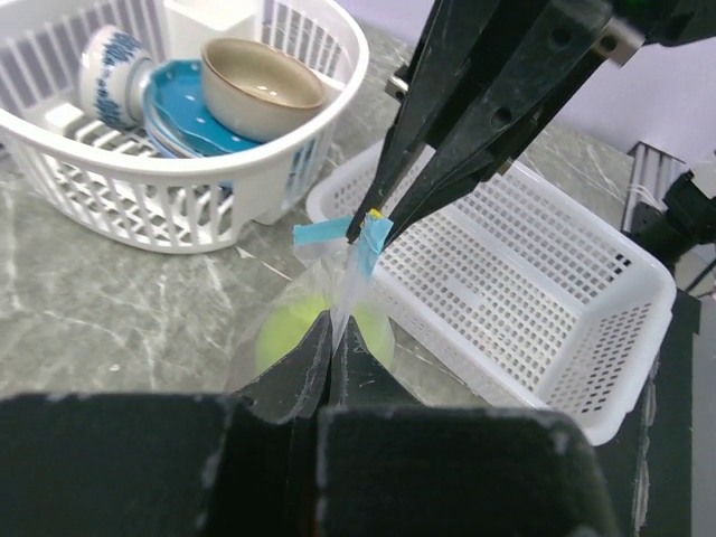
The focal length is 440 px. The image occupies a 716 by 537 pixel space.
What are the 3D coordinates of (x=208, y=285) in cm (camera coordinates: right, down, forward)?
(-15.9, 1.6, 47.2)

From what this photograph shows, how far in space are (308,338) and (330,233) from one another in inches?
3.99

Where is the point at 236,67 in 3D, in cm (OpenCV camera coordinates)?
(-14.6, -24.9, 53.2)

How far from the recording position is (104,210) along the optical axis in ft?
1.358

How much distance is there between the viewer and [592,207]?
0.688 meters

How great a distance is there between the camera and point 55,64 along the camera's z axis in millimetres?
477

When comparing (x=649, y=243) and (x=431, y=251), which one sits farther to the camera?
(x=649, y=243)

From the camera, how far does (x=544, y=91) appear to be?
162mm

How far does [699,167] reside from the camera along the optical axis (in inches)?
20.99

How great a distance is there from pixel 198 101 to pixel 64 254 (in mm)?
226

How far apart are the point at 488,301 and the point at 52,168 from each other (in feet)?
1.567

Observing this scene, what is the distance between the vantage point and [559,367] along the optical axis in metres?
0.494

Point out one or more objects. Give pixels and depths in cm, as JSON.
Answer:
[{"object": "tan bowl", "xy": [258, 78], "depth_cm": 55.6}, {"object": "patterned cup", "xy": [113, 69], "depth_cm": 47.6}, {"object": "blue plate", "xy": [185, 106], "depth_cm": 49.6}]

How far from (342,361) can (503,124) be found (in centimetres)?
12.5

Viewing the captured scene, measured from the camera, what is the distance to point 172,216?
1.446ft

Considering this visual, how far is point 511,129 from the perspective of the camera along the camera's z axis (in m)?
0.193

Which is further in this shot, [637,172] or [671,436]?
[637,172]

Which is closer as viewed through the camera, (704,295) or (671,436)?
(671,436)
